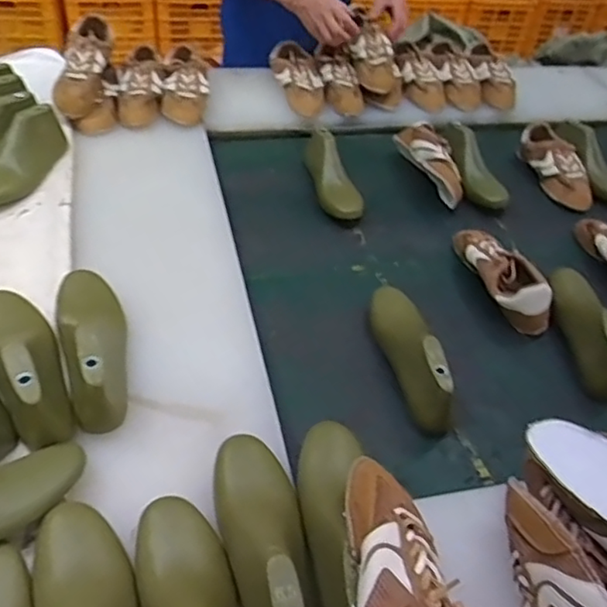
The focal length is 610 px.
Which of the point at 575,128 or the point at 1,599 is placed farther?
the point at 575,128

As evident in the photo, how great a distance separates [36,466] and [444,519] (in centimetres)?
40.2

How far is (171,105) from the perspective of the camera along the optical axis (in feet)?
3.826

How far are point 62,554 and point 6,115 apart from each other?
0.763 meters

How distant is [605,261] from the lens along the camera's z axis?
103.8cm

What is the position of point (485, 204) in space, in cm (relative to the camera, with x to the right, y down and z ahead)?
(33.3, -18.3, 111.9)

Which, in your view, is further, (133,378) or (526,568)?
(133,378)

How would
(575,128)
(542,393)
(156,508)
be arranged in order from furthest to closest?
(575,128) → (542,393) → (156,508)

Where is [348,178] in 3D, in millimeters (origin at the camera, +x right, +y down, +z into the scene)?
(83, -229, 1118)

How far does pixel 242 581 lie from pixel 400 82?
1129 mm

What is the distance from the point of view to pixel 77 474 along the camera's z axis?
59.4cm

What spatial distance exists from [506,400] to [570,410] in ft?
0.329

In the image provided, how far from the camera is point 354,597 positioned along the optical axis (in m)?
0.473

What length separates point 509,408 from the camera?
0.797 m

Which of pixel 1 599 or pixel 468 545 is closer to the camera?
pixel 1 599

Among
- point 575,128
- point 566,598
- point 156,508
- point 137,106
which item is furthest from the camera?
point 575,128

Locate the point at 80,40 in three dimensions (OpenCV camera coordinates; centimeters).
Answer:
(-40.9, -48.1, 111.7)

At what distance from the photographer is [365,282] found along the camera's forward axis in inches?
37.70

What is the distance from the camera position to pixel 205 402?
2.307ft

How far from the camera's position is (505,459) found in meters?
0.735

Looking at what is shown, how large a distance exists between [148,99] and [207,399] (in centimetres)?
68.7

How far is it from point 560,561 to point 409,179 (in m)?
0.860

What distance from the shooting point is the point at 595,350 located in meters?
0.829
